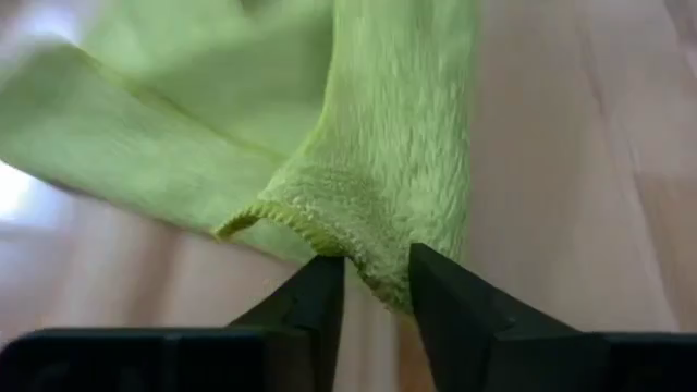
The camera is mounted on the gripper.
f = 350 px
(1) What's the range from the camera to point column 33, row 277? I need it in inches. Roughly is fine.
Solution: 6 inches
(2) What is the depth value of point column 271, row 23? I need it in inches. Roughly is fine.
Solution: 7 inches
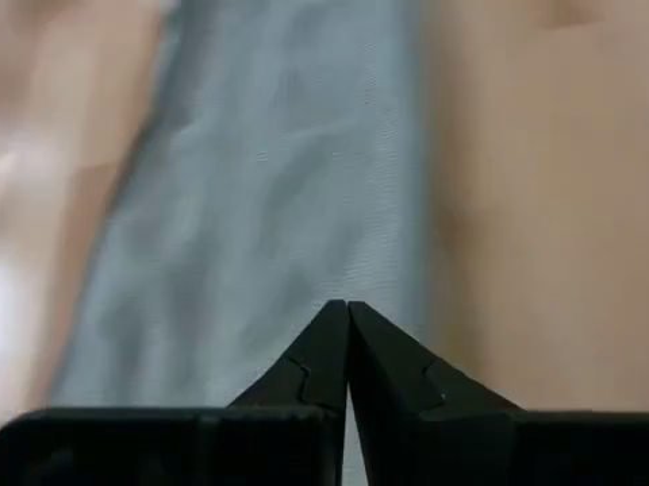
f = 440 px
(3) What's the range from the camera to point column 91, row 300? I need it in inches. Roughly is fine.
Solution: 8 inches
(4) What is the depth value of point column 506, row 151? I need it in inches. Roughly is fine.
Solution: 7 inches
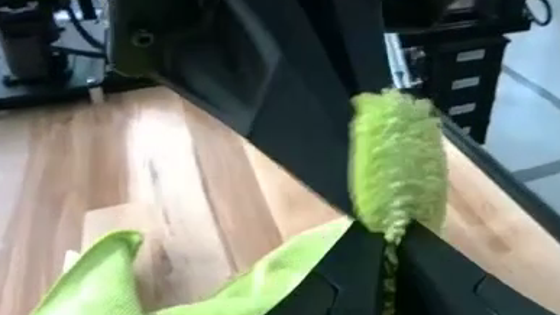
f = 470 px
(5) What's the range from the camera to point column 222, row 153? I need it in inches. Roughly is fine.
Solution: 18 inches
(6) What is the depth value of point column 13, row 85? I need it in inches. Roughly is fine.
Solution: 21 inches
